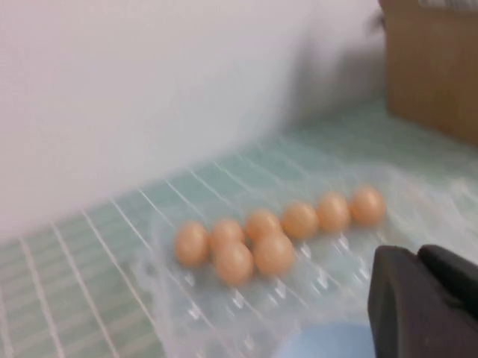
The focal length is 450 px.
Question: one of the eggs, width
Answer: The real width of one of the eggs is roughly 4.9 centimeters.

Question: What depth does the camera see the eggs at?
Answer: The range from the camera to the eggs is 50.7 centimeters.

